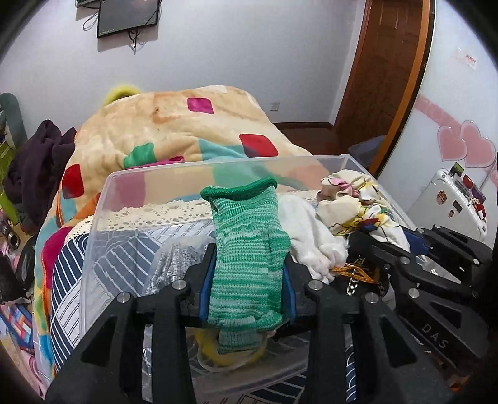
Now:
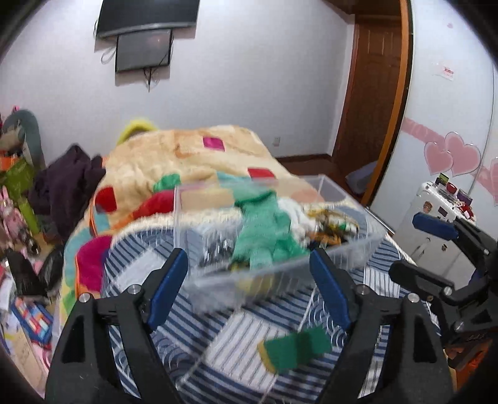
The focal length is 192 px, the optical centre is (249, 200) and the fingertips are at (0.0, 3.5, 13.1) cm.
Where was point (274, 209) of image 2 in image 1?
[268, 219]
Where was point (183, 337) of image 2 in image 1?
out of view
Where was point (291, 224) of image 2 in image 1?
[297, 254]
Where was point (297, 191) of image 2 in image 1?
[301, 166]
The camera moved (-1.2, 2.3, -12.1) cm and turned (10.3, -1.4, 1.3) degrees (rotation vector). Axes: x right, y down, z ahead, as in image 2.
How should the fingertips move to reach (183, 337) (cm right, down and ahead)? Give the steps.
In image 1: out of view, so can't triangulate
Estimated depth ≈ 15.2 cm
Right of the camera ≈ -6.8 cm
Down from the camera ≈ 14.0 cm
From the fingertips = (right, down, depth) - fingertips = (-6.8, 14.0, 15.2) - (0.0, 3.5, 13.1) = (-6.8, 10.5, 2.1) cm
Between the fingers? no
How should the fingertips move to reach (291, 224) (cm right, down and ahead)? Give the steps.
In image 1: (297, 254)
Lens distortion: small
Corrected for the turn = (297, 254) rotated by (-10.3, 1.4, -1.3) degrees = (307, 293)
Disparity in y = 293 - 224 = 69 px
Pixels from centre = 293 - 200 = 93 px
Depth = (focal length * move down - pixels from centre * move ahead) / disparity = (192 * 2.3 - 93 * (-12.1)) / 69 = (441.6 - (-1125.3)) / 69 = 1566.9 / 69 = 22.7 cm
Right of the camera = (x - centre x) * depth / focal length = (291 - 249) * 22.7 / 192 = 5.0 cm
Down from the camera = (y - centre y) * depth / focal length = (224 - 200) * 22.7 / 192 = 2.8 cm
From the fingertips = (right, down, depth) - fingertips = (5.0, 2.8, 22.7) - (0.0, 3.5, 13.1) = (5.0, -0.7, 9.6) cm
Between the fingers? no
